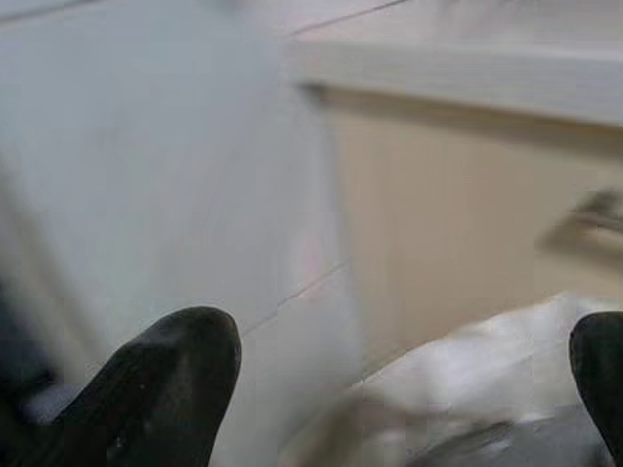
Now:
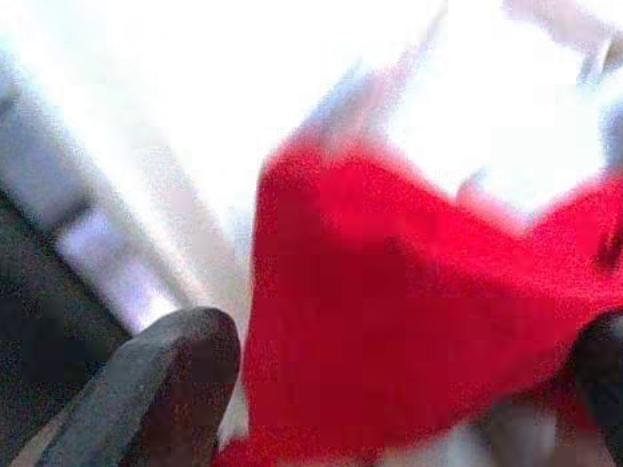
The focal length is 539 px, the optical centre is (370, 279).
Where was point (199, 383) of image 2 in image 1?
on the gripper
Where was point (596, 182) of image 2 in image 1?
out of view
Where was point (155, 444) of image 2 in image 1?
on the gripper
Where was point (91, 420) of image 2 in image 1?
on the gripper
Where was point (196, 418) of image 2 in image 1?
on the gripper
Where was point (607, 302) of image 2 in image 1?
on the gripper
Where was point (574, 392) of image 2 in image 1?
on the gripper
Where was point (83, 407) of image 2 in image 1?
on the gripper
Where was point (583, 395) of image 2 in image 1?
on the gripper
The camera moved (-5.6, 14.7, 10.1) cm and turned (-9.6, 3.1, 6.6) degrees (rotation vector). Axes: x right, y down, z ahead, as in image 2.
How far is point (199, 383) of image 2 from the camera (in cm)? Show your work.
In image 1: it moves with the camera, so can't triangulate
Depth by eye ~ 8.5 cm
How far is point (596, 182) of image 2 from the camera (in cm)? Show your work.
In image 1: out of view, so can't triangulate
Depth by eye ~ 26.6 cm
